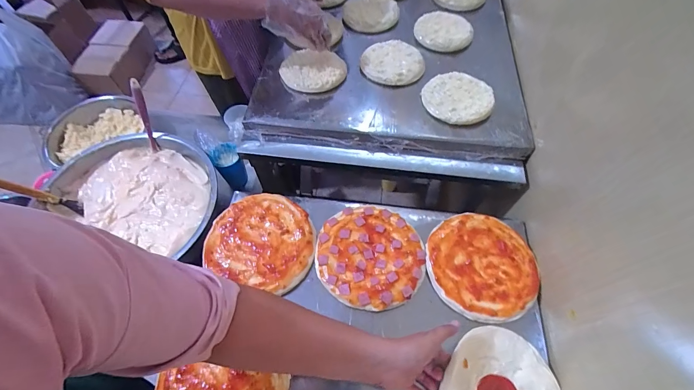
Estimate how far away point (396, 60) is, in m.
0.755
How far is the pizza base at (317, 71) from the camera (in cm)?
74.5
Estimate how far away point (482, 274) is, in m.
0.580
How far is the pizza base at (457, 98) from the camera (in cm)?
70.4
